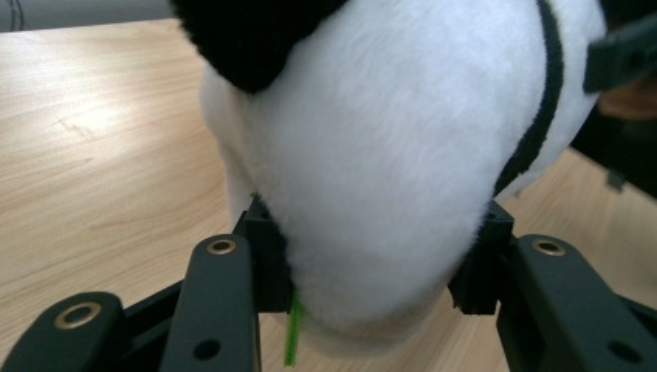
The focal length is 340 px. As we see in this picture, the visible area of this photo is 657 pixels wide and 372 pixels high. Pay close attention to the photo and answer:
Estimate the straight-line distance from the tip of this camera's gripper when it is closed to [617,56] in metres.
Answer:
0.120

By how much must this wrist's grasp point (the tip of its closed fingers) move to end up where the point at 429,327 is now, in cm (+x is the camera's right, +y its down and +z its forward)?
(5.8, 8.9, 11.1)

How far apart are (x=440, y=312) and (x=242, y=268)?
0.681 ft

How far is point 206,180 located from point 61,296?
112mm

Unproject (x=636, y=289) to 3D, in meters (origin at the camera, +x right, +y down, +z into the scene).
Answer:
(0.287, 0.096, 0.309)

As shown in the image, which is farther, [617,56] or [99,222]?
[99,222]

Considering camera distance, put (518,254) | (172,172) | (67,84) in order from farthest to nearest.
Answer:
(67,84) > (172,172) > (518,254)

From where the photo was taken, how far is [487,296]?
3.25 inches

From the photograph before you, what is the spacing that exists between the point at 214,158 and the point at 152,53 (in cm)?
16.6

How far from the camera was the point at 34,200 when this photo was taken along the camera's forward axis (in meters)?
0.207

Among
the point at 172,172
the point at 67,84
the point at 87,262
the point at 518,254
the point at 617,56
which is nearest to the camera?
the point at 518,254

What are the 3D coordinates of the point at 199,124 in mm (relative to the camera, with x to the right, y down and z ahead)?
(-112, -53, 295)

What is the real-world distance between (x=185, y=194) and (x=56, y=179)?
0.081 metres

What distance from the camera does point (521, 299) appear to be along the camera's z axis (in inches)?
2.83

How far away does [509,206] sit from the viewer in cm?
34.0

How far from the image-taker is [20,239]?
0.189 m

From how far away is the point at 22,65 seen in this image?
0.928ft

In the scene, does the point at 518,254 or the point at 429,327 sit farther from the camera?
the point at 429,327

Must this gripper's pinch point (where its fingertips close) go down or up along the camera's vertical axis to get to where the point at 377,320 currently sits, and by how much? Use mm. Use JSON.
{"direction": "down", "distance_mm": 32}

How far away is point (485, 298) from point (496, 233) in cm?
1.7

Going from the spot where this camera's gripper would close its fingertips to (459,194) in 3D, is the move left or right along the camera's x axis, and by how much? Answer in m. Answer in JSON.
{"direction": "right", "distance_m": 0.021}

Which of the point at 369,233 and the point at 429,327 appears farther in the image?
the point at 429,327

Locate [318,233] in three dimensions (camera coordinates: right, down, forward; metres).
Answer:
(-0.002, 0.012, 0.085)

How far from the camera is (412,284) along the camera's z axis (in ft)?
0.287

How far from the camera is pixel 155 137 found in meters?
0.270

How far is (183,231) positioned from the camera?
0.221 meters
